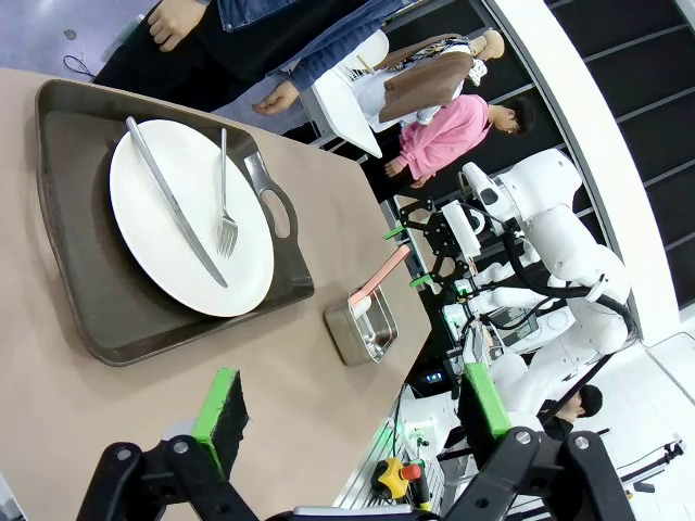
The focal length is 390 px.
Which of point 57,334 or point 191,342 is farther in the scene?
point 191,342

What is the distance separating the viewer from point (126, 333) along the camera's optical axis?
310mm

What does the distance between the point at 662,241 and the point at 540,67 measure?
7.244 feet

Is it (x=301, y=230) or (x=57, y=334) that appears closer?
(x=57, y=334)

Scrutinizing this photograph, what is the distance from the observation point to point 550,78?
3.383m

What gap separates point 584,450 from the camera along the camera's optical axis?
0.084 metres

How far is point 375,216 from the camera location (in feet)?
3.822

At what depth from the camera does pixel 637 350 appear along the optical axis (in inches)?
128.08

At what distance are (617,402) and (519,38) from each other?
372.6 cm

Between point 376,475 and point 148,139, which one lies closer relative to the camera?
point 148,139

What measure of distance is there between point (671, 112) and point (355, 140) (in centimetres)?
382.1

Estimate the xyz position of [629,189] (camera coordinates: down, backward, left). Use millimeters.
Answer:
(-776, -3212, -2855)

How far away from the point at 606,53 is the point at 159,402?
4.614 metres

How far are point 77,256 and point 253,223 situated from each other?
0.271 m

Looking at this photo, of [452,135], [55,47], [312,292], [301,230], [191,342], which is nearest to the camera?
[191,342]

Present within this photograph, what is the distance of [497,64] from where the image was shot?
3.724 metres

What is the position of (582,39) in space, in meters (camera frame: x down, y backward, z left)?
(-2.388, -3.134, -2.488)

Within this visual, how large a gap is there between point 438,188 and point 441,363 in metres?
2.430

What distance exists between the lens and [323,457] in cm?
49.2

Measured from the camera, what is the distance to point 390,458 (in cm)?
95.6

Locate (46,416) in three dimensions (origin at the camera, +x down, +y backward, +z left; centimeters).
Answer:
(11.0, -21.5, 22.0)

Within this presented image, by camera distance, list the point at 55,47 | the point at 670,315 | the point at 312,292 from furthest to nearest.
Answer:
the point at 670,315 > the point at 55,47 > the point at 312,292

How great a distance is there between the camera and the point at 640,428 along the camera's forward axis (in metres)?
2.273
